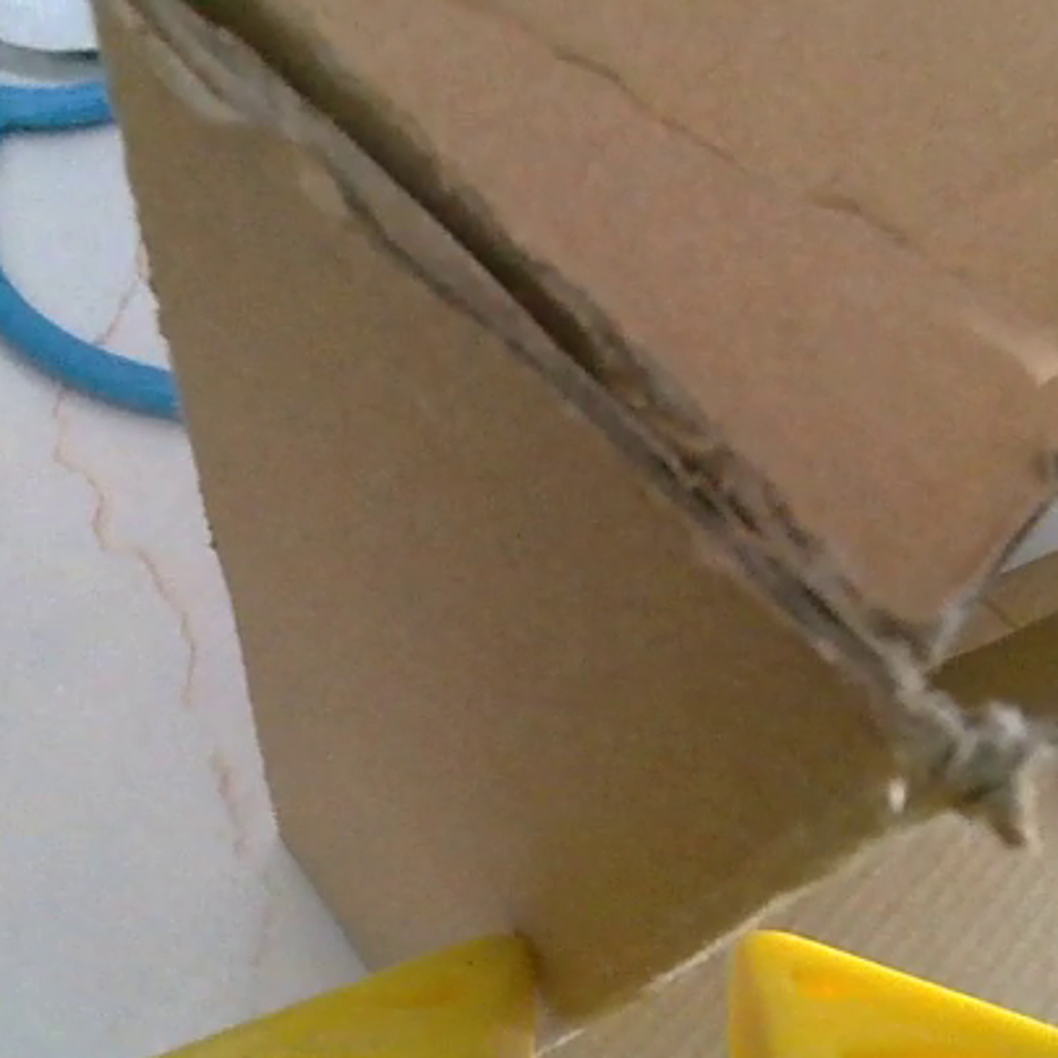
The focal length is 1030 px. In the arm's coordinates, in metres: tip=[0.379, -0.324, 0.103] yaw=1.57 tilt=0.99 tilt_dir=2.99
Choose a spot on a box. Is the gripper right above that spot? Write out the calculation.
Box: pixel (565, 390)
Spot straight below the gripper: (627, 987)
Gap right in the image ≈ -0.016 m
Gap up in the image ≈ 0.016 m
Image right, in the arm's axes = (cos(yaw), sin(yaw)) = (cos(1.57), sin(1.57)) = (0.001, 1.000)
Image up, in the arm's axes = (-sin(yaw), cos(yaw)) = (-1.000, 0.001)
Move = gap right × image right + gap up × image up = -0.016 × (0.001, 1.000) + 0.016 × (-1.000, 0.001) = (-0.016, -0.016) m
Goal = tip + move = (0.379, -0.324) + (-0.016, -0.016) = (0.363, -0.340) m
Distance to move = √((-0.016)² + (-0.016)²) = 0.023 m
Lined up (within 0.02 m)? 0.023 ≥ 0.02, so no
